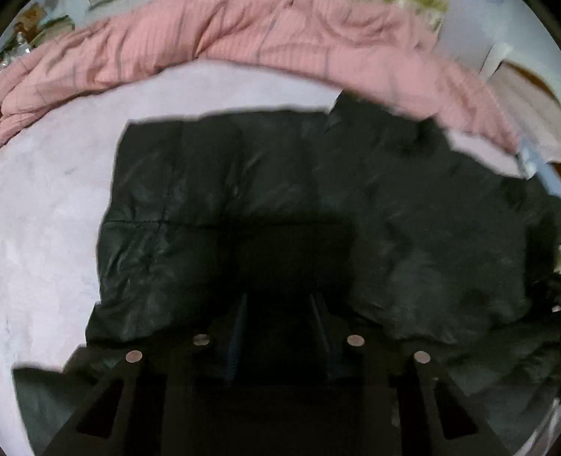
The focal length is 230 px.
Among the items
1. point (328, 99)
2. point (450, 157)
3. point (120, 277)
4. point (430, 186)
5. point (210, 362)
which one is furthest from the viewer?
point (328, 99)

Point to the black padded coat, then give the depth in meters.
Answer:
[217, 198], 0.124 meters

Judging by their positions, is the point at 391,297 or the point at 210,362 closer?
the point at 210,362

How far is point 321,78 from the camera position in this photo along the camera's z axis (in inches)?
12.12

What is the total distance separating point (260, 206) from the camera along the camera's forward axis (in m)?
0.13

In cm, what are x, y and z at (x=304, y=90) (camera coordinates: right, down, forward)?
(3.7, -20.6, 29.4)

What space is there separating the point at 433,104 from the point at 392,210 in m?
0.31

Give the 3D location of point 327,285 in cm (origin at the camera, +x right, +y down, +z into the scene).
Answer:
(2.5, 3.0, 11.7)

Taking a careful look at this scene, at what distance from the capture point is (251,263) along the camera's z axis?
0.12 m

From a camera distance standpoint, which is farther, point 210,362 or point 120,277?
point 120,277

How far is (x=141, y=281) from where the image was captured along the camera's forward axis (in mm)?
95

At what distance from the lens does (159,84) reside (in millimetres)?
285

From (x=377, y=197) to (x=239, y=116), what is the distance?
12.7 cm

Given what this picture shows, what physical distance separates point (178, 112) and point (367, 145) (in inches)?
8.92

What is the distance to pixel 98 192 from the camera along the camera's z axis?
162mm

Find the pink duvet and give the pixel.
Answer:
(210, 39)

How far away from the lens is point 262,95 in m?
0.28

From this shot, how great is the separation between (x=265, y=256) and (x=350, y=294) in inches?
2.01

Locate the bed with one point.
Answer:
(35,221)

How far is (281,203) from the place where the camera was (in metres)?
0.13
